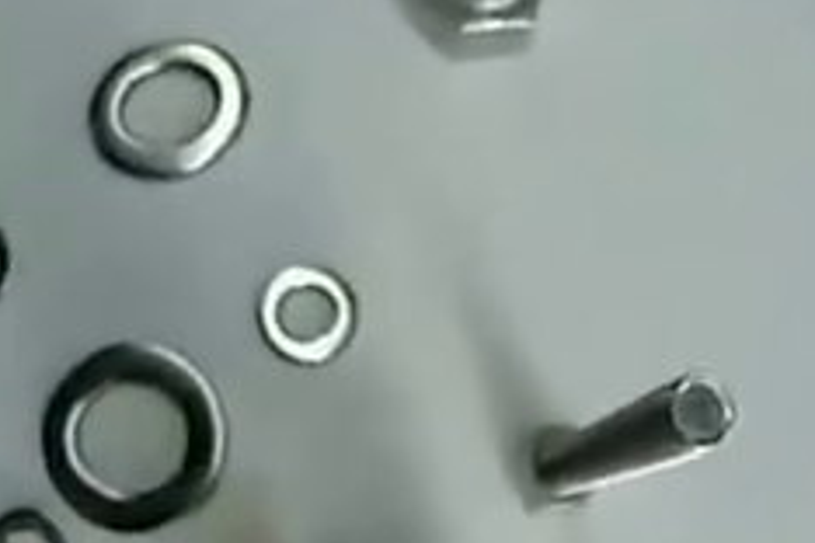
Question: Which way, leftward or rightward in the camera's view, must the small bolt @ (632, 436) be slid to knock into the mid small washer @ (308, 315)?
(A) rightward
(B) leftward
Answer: (B)

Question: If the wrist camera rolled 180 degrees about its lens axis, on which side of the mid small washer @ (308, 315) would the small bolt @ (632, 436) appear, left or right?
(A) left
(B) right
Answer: (A)

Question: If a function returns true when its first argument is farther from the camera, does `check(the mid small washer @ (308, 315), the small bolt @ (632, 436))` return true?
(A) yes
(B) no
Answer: (A)

